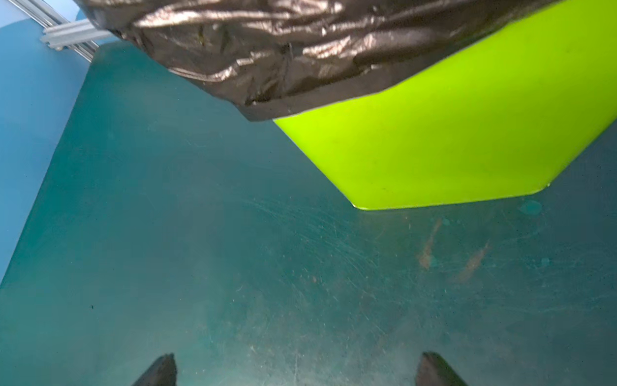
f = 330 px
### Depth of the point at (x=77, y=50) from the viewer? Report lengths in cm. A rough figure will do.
76 centimetres

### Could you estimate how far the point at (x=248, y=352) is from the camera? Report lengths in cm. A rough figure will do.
43 centimetres

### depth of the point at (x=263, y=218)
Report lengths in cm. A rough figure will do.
48 centimetres

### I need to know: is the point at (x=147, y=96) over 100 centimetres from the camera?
no

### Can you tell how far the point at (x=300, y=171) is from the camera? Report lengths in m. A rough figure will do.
0.48 metres

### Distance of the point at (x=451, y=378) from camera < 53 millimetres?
no

